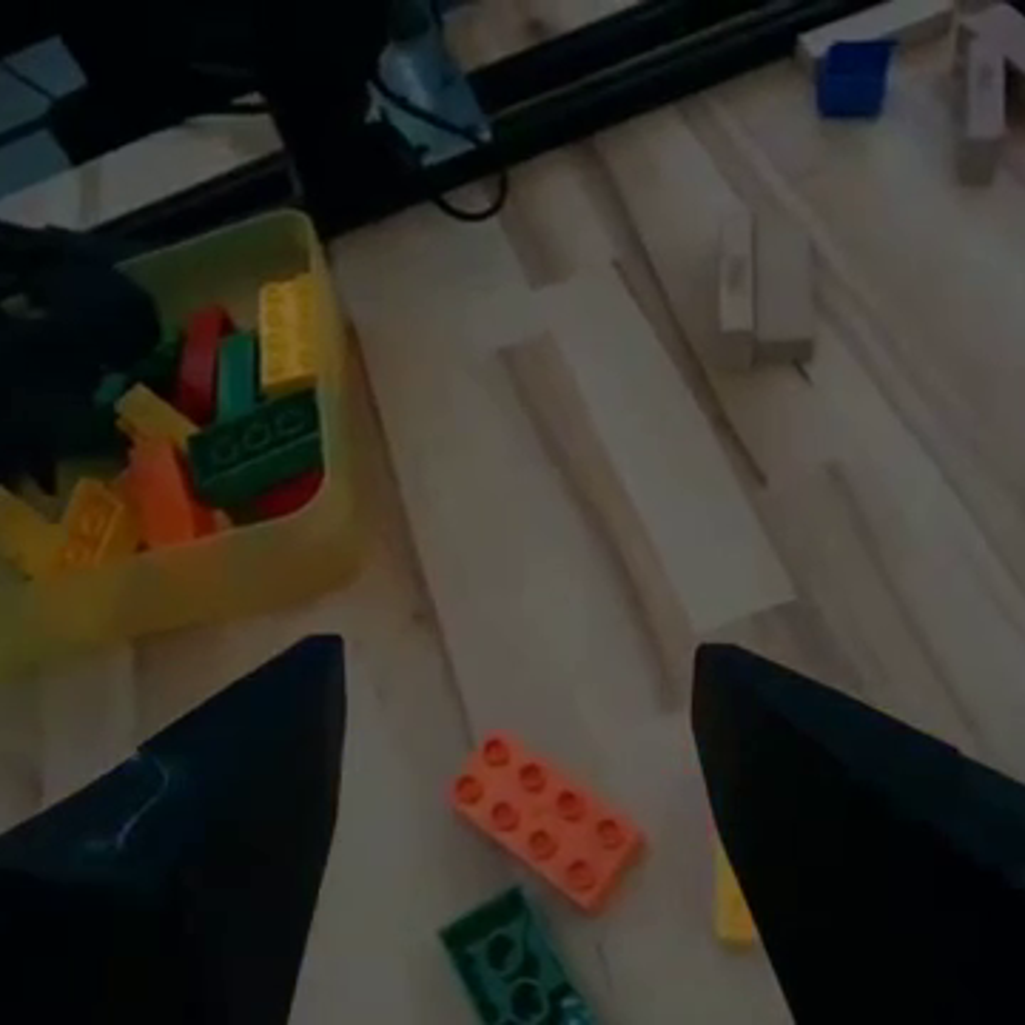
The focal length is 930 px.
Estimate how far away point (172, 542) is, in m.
0.399
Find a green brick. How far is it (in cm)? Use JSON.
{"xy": [516, 955], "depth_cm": 29.0}
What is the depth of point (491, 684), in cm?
36.4
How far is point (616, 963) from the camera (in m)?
0.300
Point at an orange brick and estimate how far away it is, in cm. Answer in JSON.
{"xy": [545, 815], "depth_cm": 31.1}
